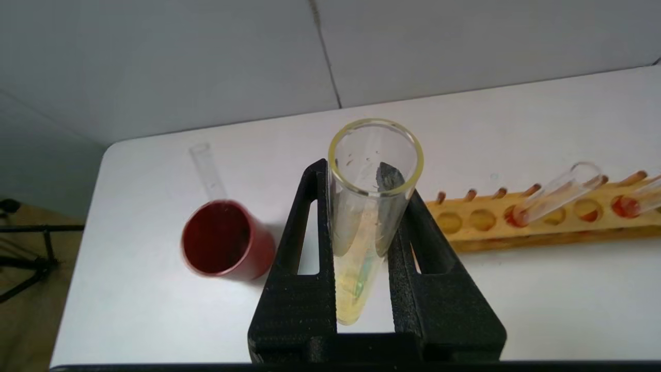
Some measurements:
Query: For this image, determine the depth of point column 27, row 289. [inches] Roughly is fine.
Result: 55 in
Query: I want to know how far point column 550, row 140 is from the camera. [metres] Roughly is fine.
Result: 0.41 m
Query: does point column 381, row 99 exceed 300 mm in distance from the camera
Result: Yes
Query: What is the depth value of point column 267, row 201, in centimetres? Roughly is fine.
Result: 45 cm
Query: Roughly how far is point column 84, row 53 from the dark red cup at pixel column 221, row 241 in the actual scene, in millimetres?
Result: 260 mm
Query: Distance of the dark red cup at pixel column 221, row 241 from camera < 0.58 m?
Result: Yes
